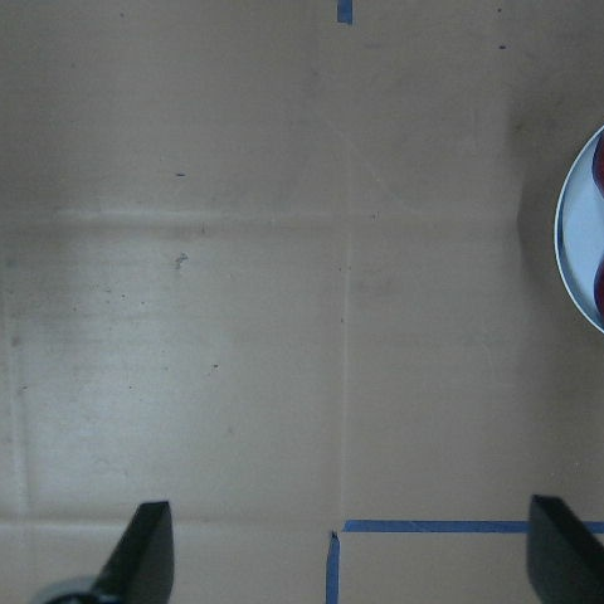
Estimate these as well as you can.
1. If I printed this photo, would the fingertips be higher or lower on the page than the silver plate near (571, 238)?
lower
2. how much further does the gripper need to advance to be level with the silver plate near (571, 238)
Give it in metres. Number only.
0.255
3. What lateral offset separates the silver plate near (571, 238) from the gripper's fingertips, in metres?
right 0.172
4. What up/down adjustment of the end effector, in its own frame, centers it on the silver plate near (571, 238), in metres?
up 0.077
